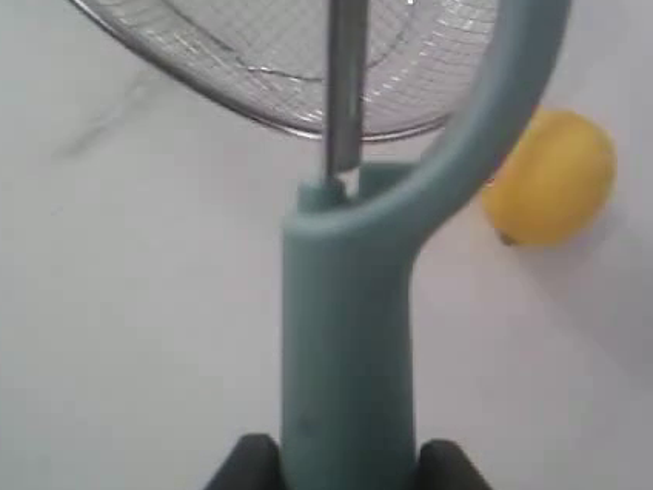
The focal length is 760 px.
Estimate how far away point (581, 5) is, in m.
0.41
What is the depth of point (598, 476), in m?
0.38
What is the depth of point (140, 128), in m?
0.34
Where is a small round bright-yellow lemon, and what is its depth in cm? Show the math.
Pixel: (550, 188)
Endpoints: (512, 240), (595, 123)
Span in the image = √((595 - 512)² + (240 - 123)²) = 143 px
True span ≈ 6.3 cm
Depth = focal length × true span / span in the image = 760 × 6.3 / 143 = 33.5 cm
